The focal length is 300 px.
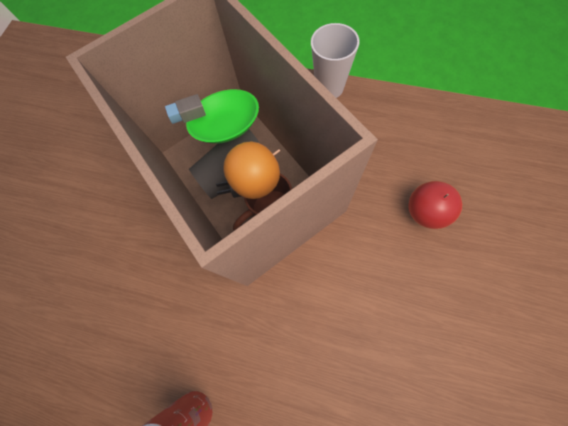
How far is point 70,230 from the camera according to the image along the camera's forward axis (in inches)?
20.15

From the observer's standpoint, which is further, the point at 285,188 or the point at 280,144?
the point at 280,144

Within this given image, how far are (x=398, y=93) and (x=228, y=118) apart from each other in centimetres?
34.0

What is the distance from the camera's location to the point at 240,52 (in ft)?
1.38

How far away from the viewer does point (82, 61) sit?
1.132 ft

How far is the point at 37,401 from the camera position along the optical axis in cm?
43.3

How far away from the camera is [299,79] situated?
32.0 centimetres

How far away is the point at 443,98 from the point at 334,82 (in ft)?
0.69

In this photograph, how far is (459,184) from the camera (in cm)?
49.4

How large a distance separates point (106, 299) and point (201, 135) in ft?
1.01

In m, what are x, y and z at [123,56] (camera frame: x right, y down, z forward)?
(-0.200, -0.194, 0.369)

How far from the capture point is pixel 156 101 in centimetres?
45.1

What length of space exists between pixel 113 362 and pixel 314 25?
184.5cm

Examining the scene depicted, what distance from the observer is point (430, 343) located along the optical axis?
42.4cm

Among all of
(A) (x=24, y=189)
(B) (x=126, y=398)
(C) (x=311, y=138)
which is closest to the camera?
(C) (x=311, y=138)

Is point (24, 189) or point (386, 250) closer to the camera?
point (386, 250)

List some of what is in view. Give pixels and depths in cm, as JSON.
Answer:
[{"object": "plug", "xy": [185, 109], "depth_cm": 37.6}, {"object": "cup", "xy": [334, 47], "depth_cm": 51.8}, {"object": "bowl", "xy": [224, 116], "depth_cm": 41.0}]

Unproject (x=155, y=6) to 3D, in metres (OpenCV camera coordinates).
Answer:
(-0.153, -0.247, 0.355)
